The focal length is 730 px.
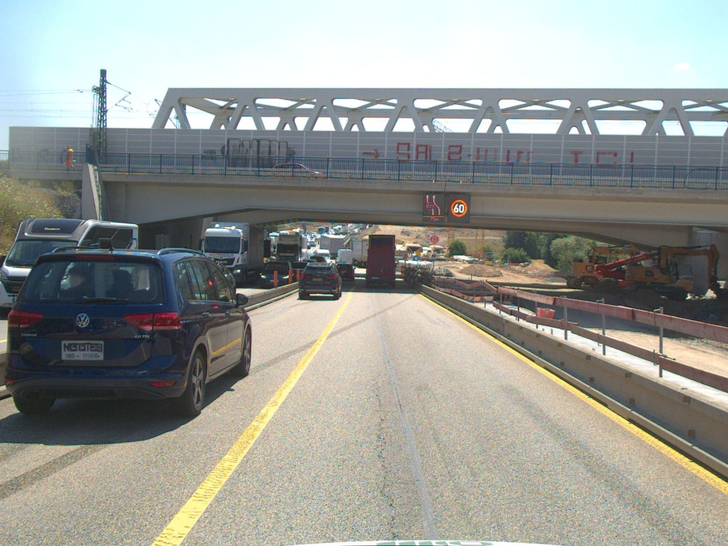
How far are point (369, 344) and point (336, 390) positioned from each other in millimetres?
5512

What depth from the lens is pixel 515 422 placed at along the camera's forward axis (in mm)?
7347

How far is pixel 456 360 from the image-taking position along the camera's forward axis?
40.6 ft

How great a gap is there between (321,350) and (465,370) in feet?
11.2

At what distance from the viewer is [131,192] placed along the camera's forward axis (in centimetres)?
5176

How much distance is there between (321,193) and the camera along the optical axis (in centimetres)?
4841

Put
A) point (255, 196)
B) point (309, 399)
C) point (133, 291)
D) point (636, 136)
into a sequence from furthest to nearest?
point (636, 136), point (255, 196), point (309, 399), point (133, 291)

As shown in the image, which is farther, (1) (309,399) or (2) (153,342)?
(1) (309,399)

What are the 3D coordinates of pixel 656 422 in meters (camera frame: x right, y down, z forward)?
(2.80, 1.36, 6.93)

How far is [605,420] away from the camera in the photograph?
7.60 m

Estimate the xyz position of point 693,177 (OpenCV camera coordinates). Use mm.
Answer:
(24422, -6786, 53526)

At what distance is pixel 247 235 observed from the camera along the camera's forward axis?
47923 millimetres

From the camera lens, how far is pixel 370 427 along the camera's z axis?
707cm

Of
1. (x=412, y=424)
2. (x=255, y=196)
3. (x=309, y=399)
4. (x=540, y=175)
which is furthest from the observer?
(x=255, y=196)

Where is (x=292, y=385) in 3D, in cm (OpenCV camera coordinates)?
(-92, 139, 959)

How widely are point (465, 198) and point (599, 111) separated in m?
27.4

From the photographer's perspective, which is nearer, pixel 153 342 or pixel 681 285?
pixel 153 342

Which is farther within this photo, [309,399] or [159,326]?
[309,399]

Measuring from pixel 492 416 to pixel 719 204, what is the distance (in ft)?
131

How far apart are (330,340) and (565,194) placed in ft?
101

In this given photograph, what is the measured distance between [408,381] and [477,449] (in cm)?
369

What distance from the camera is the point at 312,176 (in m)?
50.2

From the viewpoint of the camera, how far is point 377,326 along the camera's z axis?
1946 centimetres
